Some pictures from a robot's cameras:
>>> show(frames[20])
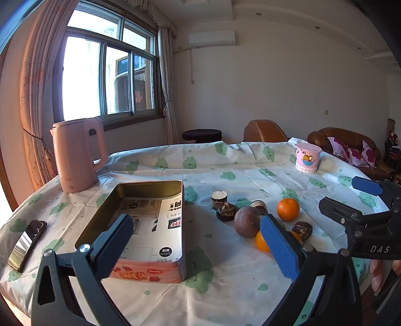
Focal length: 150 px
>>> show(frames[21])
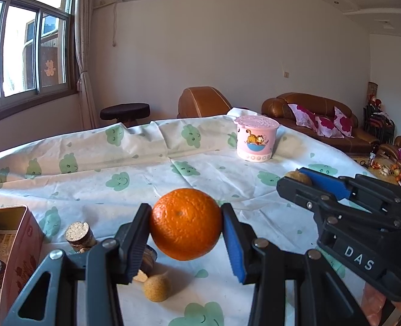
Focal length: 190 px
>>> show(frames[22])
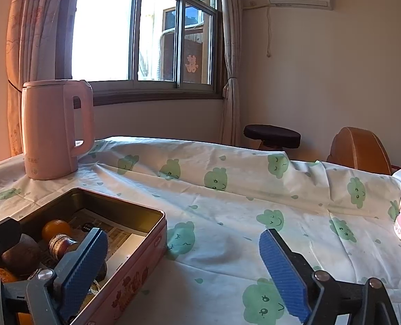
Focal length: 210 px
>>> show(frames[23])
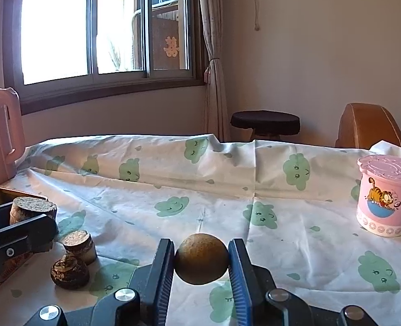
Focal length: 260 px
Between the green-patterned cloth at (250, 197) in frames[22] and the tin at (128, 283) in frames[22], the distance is 267 millimetres.
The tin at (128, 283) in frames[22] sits 152 millimetres from the camera.
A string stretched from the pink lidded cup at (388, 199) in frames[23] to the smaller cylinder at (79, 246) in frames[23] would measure 350 millimetres.
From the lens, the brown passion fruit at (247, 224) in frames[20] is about 202 millimetres away.
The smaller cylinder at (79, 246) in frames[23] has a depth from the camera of 225 millimetres.
